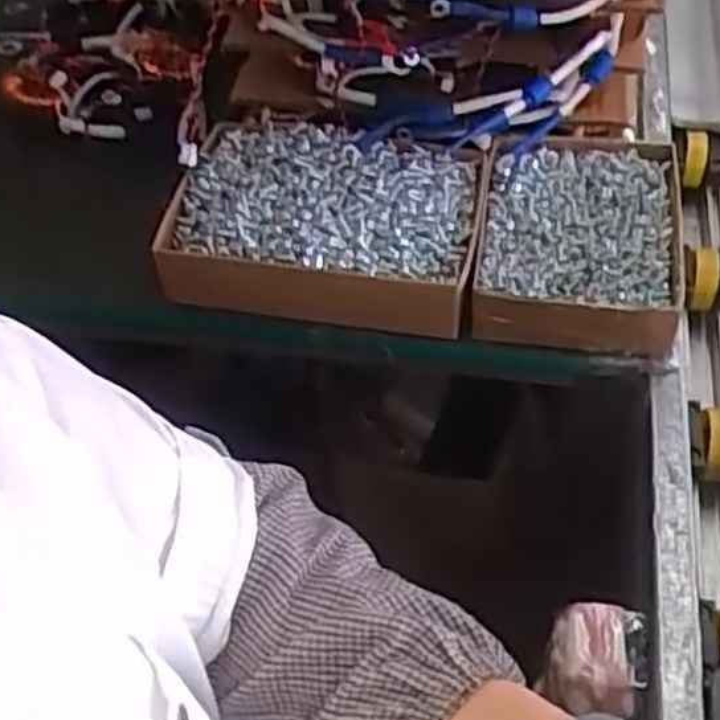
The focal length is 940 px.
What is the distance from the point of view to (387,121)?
67.7cm

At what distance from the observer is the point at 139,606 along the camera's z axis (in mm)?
351

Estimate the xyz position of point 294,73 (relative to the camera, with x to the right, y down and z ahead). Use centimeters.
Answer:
(-4.9, -21.6, 70.7)

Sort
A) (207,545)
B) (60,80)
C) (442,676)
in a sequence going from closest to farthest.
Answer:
(442,676) < (207,545) < (60,80)

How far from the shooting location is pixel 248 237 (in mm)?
623

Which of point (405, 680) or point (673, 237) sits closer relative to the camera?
point (405, 680)

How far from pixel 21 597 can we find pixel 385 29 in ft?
1.556

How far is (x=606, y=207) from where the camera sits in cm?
66.8

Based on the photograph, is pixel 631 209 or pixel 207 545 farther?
pixel 631 209

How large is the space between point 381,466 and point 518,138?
41.1 centimetres

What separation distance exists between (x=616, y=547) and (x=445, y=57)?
49.5cm

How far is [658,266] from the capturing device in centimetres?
61.9

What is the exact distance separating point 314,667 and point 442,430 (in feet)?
2.185

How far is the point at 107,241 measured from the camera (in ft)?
2.716

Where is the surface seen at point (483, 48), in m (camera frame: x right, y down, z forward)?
(0.088, -0.222, 0.663)

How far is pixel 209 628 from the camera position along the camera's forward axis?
0.404 metres

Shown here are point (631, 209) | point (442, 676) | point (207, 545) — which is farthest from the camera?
point (631, 209)

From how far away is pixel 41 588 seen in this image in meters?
0.305

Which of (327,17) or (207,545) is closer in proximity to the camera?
(207,545)

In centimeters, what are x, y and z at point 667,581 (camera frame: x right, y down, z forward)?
(16.7, 12.0, 51.0)

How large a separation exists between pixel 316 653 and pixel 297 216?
0.327m

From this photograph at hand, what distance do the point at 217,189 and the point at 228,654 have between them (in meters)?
0.355

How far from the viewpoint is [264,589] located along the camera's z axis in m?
0.413
